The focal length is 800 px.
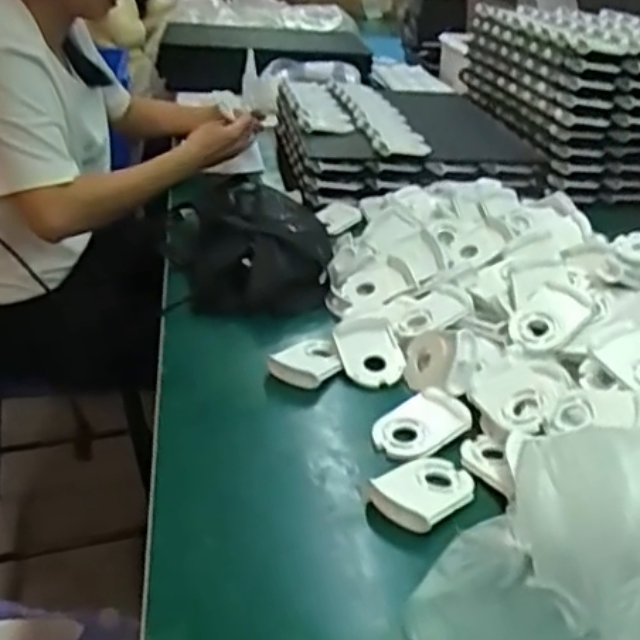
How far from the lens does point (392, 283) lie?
894mm

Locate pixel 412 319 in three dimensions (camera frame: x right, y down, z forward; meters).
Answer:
(0.096, -0.001, 0.823)

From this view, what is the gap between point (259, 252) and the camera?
920mm

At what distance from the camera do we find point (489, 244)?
0.934 metres

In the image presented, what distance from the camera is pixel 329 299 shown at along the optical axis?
89.8cm

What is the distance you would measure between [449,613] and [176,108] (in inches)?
48.04

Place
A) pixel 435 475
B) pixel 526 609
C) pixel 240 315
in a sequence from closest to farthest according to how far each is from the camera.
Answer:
pixel 526 609, pixel 435 475, pixel 240 315

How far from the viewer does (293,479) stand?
62.4cm

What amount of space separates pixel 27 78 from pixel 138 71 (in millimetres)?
1757

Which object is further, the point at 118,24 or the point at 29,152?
the point at 118,24

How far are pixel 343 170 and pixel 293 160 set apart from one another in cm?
11.5

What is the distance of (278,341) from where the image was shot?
828 mm

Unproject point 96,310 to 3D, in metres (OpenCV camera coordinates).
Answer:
(-0.341, -0.015, 1.239)

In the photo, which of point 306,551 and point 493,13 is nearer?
point 306,551

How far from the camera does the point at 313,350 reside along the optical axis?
790 mm

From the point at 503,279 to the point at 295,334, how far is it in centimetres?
23.4

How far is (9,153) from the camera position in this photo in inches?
43.54

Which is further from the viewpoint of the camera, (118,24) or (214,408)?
(118,24)

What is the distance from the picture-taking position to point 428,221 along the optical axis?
1.013m

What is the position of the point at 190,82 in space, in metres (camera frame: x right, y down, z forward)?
(-0.308, -0.564, 1.888)

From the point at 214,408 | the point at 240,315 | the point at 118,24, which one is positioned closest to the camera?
the point at 214,408

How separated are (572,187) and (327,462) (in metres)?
0.838

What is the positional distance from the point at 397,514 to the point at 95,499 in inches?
56.97
